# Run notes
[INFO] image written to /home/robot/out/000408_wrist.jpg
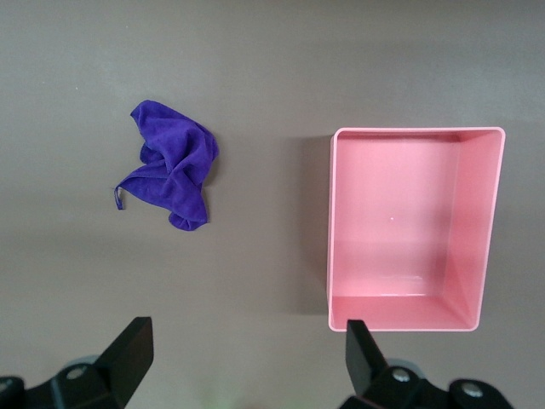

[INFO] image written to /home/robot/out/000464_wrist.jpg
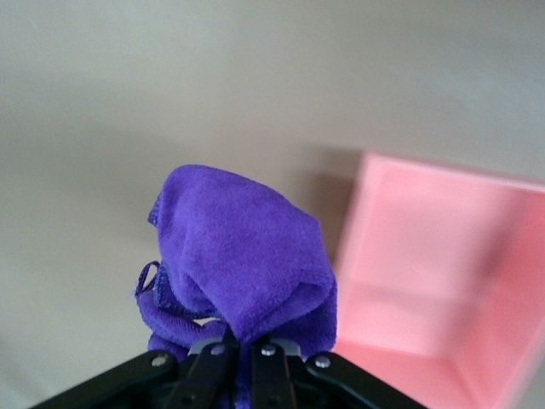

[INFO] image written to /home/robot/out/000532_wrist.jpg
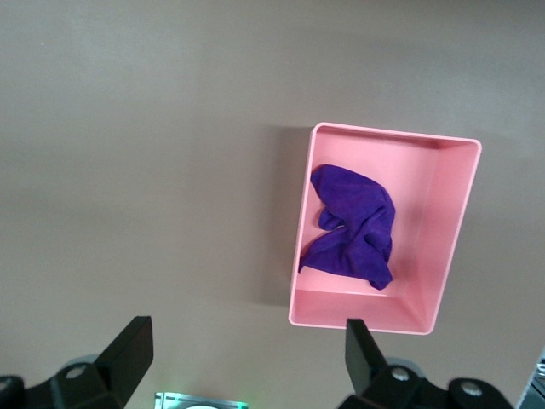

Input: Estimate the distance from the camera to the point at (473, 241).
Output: 60.8 cm
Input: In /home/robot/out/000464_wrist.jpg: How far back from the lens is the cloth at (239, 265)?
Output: 13.1 cm
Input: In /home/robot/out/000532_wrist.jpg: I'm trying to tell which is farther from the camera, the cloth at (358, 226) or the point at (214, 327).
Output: the point at (214, 327)
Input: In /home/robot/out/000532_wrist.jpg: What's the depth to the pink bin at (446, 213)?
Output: 52.9 cm
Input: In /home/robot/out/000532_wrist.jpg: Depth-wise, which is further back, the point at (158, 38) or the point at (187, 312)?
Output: the point at (187, 312)
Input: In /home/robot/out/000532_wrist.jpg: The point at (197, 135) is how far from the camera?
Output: 54.9 cm
